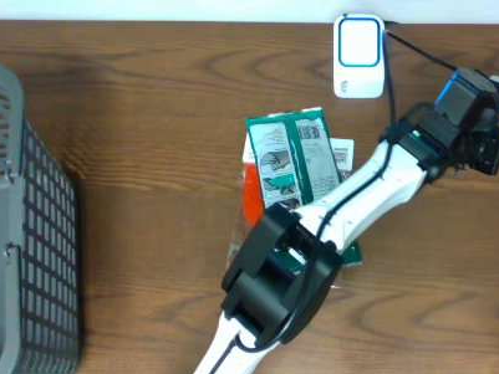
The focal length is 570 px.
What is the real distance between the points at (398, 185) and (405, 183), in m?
0.010
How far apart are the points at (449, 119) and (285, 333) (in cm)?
32.9
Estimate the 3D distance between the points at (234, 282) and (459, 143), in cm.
35.5
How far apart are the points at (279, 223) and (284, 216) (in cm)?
1.0
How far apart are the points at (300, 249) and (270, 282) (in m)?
0.045
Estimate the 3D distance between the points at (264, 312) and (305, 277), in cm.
6.5
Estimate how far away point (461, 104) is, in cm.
67.9
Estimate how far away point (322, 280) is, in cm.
52.6
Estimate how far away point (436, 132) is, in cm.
70.6
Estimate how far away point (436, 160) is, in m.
0.655
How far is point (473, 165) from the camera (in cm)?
81.0
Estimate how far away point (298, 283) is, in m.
0.540
